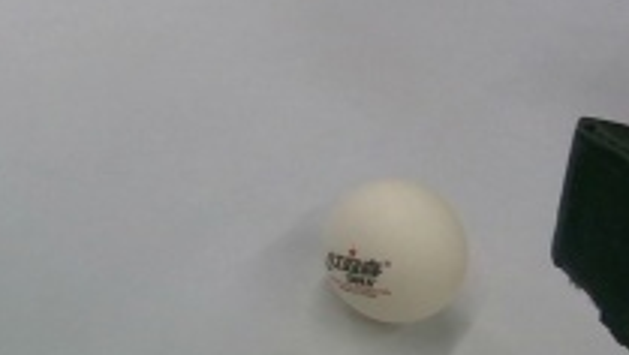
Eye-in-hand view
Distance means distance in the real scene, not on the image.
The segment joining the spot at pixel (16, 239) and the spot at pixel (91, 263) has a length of 1.0 inches.
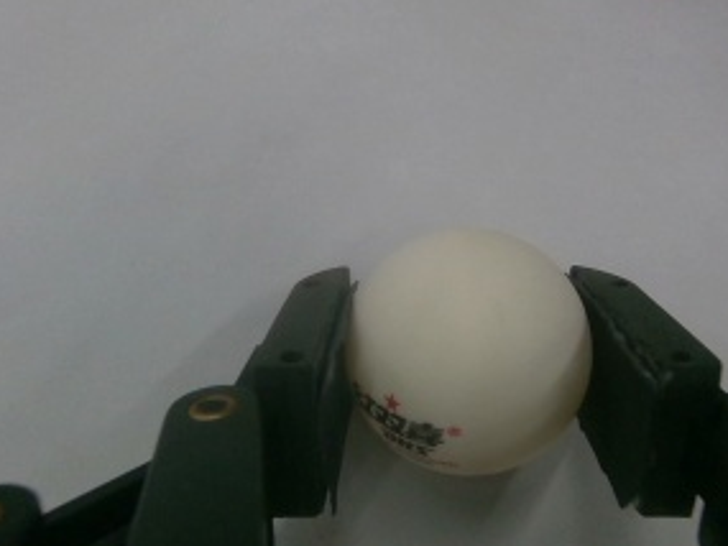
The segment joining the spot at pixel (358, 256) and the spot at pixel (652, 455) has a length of 2.9 inches.
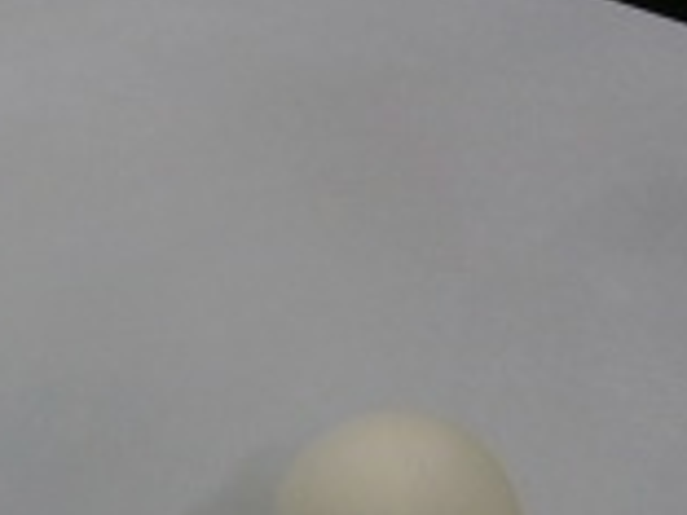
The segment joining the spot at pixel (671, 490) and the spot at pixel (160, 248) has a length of 5.2 inches.
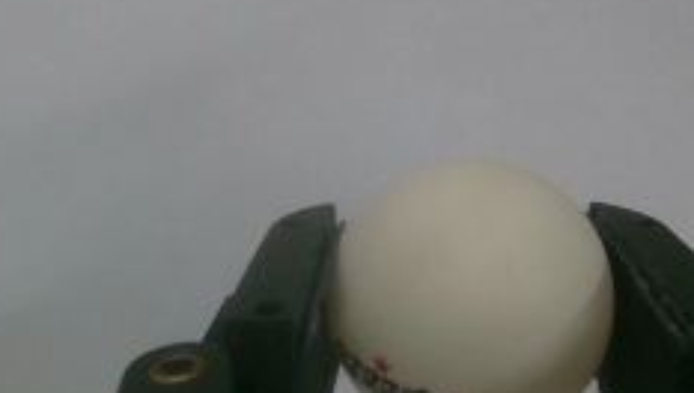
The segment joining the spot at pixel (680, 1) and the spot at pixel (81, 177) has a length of 10.3 inches.
